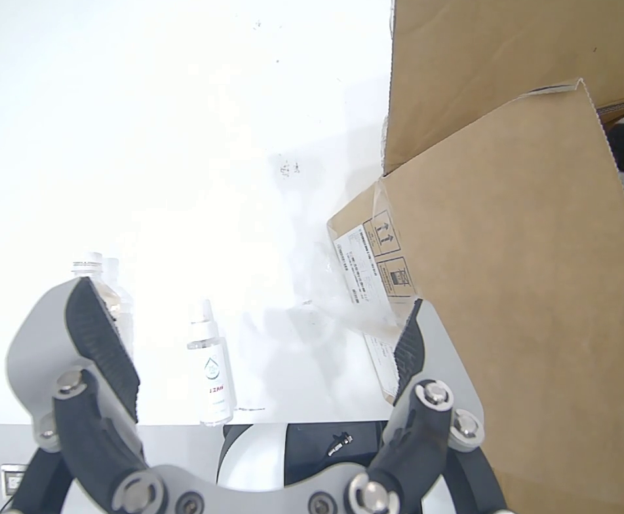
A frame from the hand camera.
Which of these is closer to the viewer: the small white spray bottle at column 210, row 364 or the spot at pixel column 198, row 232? The small white spray bottle at column 210, row 364.
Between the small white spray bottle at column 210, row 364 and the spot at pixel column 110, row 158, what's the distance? Roughly 27.4 centimeters.
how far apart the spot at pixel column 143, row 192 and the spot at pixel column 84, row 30 Roughly 22.7 centimeters.
